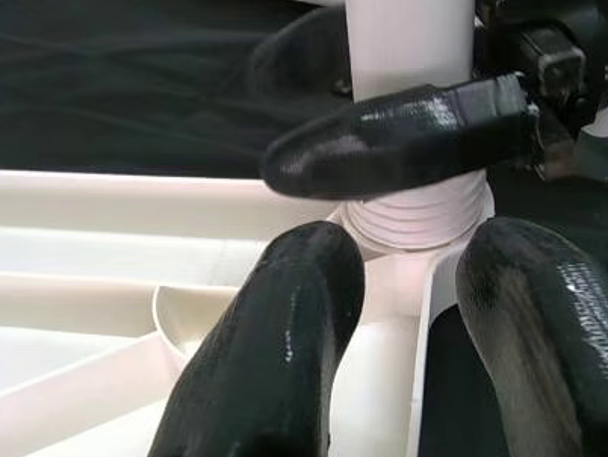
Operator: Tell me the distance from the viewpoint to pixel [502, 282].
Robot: 3.2 in.
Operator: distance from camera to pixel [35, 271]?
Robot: 10.5 in.
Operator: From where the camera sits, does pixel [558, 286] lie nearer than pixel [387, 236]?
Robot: Yes.
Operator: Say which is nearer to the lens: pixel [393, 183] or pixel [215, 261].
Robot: Pixel [393, 183].
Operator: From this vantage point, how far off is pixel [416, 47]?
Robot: 6.9 in.
